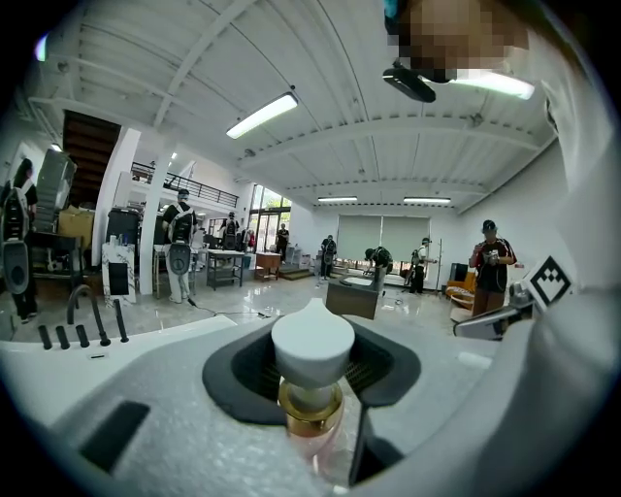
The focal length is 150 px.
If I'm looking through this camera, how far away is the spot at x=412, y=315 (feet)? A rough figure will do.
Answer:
Roughly 7 ft.
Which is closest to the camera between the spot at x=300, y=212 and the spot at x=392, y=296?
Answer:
The spot at x=392, y=296 is nearer the lens.
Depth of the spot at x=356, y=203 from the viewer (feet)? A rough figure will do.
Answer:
Roughly 16 ft.
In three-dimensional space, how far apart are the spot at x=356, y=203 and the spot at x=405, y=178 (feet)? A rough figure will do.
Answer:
roughly 7 ft
